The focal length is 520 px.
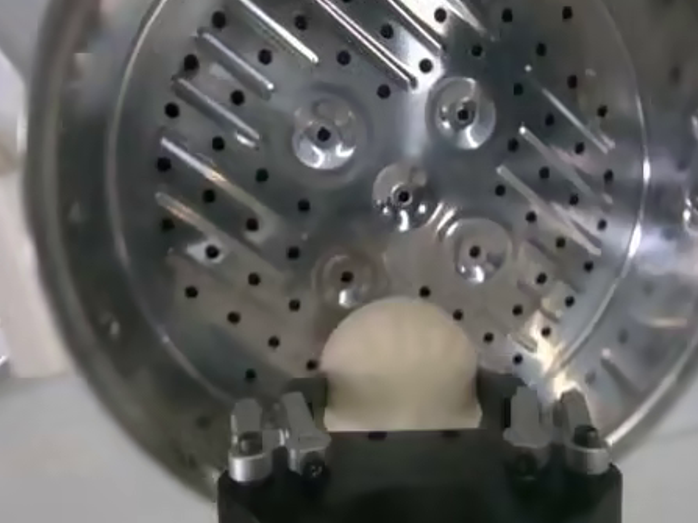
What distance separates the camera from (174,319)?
26.4cm

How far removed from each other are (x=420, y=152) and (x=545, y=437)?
15.5cm

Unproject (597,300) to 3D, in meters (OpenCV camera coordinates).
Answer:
(0.141, 0.022, 0.281)

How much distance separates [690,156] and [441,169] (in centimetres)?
12.5

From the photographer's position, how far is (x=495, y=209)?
0.875ft

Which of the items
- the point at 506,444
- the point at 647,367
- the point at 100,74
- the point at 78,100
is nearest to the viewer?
the point at 506,444

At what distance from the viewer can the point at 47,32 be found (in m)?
0.166

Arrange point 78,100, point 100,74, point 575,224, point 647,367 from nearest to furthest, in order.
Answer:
point 78,100 → point 100,74 → point 647,367 → point 575,224

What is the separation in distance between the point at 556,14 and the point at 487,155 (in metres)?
0.077

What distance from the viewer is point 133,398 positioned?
0.660ft

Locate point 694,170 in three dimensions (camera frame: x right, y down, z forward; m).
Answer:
(0.172, -0.045, 0.242)

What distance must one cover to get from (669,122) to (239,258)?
22.8cm

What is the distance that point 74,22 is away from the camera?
0.552 ft

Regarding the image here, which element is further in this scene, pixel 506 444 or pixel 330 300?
pixel 330 300

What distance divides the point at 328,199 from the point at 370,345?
8.1cm

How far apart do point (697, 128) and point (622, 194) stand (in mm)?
49

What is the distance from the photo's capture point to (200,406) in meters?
0.259

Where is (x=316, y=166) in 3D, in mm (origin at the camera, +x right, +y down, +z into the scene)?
(-15, -46, 256)

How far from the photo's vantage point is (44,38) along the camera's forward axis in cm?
16.7

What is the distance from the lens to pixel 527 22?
251 mm

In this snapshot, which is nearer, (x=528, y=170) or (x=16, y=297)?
(x=16, y=297)

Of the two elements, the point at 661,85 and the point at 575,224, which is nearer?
the point at 661,85

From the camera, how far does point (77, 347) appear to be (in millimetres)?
188
